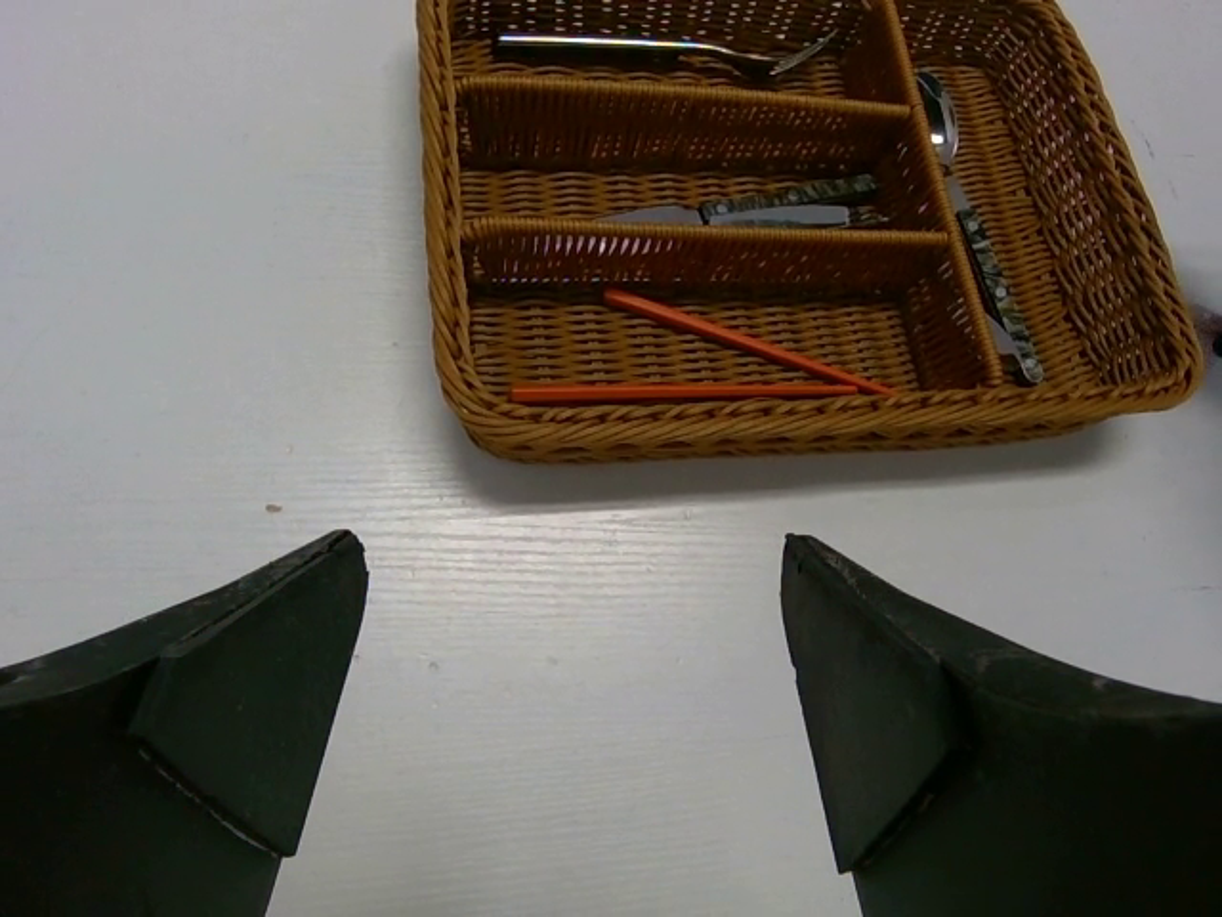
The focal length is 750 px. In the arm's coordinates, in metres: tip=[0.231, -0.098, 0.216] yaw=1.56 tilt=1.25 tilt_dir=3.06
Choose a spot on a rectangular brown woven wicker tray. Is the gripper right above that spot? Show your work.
Rectangular brown woven wicker tray: at (537, 151)
Spot straight below the gripper: (498, 661)
Offset right in the image ≈ 0.007 m
Offset up in the image ≈ 0.273 m
Image right, in the arm's axes = (cos(yaw), sin(yaw)) = (cos(1.56), sin(1.56)) = (0.011, 1.000)
Image up, in the arm's axes = (-sin(yaw), cos(yaw)) = (-1.000, 0.011)
Move = offset right · image right + offset up · image up = 0.007 · (0.011, 1.000) + 0.273 · (-1.000, 0.011) = (-0.273, 0.010) m
Goal = tip + move = (0.231, -0.098) + (-0.273, 0.010) = (-0.042, -0.088) m
Distance to move = √((-0.273)² + 0.010²) = 0.273 m
Lined up (within 0.02 m)? 0.273 ≥ 0.02, so no
